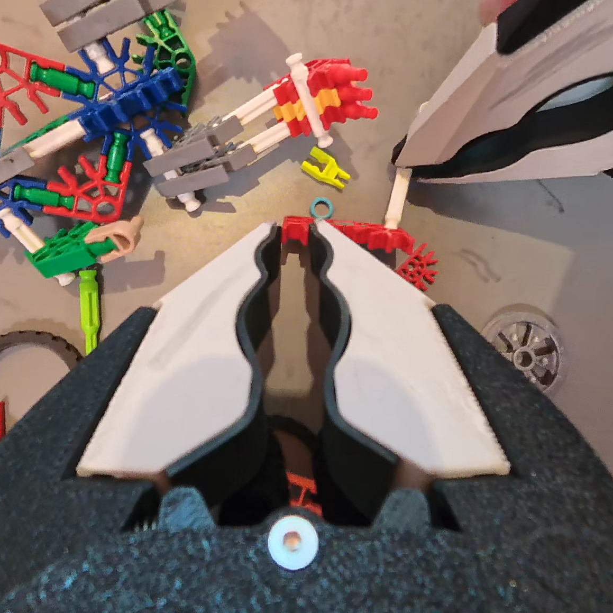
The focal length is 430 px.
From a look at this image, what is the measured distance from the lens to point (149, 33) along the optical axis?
163 millimetres

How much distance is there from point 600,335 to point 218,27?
211 millimetres

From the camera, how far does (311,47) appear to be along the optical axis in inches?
6.76

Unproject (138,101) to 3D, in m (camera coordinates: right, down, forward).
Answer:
(-0.052, -0.064, 0.125)

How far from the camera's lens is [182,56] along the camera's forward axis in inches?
6.33

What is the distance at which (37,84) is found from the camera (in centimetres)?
12.1

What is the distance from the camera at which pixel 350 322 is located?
0.092 metres

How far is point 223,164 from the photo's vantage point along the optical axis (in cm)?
15.0

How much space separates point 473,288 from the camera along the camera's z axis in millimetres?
183

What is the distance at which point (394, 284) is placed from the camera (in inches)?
4.02

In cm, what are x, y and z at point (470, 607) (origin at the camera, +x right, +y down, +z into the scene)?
(1.8, 3.2, 4.9)

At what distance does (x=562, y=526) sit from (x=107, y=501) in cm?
6.2

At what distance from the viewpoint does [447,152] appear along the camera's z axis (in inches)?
5.60

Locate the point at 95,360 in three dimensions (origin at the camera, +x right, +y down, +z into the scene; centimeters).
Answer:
(-4.0, 1.0, 8.2)
